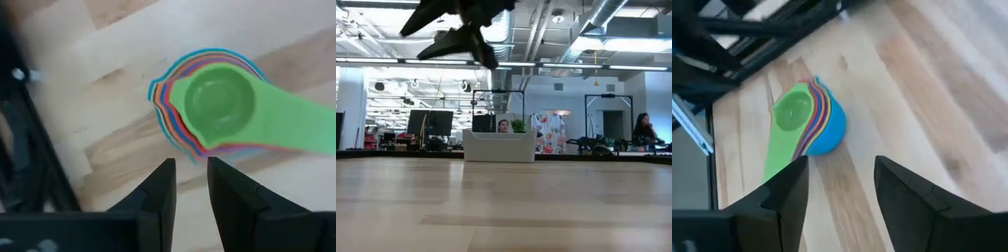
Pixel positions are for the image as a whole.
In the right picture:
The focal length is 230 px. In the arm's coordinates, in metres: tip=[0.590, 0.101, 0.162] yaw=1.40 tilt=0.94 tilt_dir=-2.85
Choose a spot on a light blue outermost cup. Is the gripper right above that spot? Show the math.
Light blue outermost cup: at (829, 129)
Spot straight below the gripper: (913, 204)
Gap right in the image ≈ -0.069 m
Gap up in the image ≈ 0.080 m
Image right, in the arm's axes = (cos(yaw), sin(yaw)) = (cos(1.40), sin(1.40)) = (0.170, 0.985)
Image up, in the arm's axes = (-sin(yaw), cos(yaw)) = (-0.985, 0.170)
Move = gap right × image right + gap up × image up = -0.069 × (0.170, 0.985) + 0.080 × (-0.985, 0.170) = (-0.091, -0.054) m
New position = tip + move = (0.590, 0.101) + (-0.091, -0.054) = (0.499, 0.047) m
Length of the move = √((-0.091)² + (-0.054)²) = 0.106 m
Lined up (within 0.02 m)? 0.106 ≥ 0.02, so no
